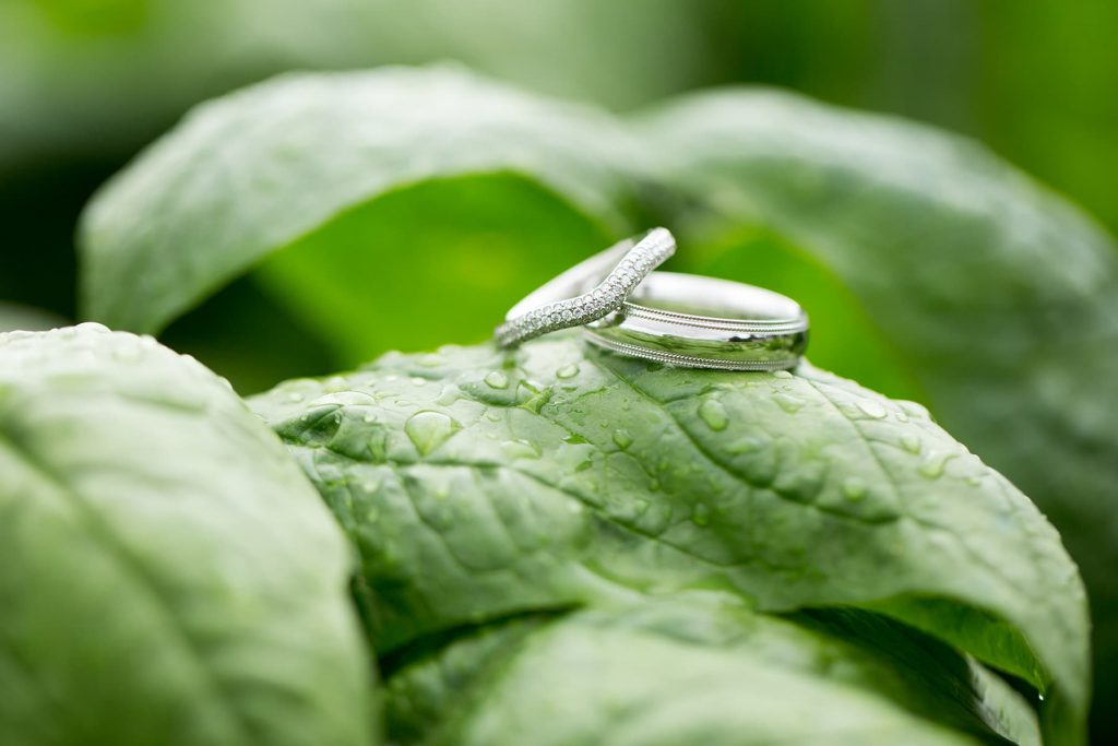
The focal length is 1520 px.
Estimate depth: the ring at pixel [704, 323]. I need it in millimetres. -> 150 millimetres from the camera.
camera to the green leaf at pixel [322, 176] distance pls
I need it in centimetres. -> It's roughly 16.5 centimetres from the lens.
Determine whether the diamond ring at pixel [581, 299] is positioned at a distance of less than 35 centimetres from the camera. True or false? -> True.
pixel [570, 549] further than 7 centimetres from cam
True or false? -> True.
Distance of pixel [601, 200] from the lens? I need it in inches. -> It's 7.1 inches away.
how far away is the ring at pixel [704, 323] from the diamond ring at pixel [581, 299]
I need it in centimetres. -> I get 1.3 centimetres.
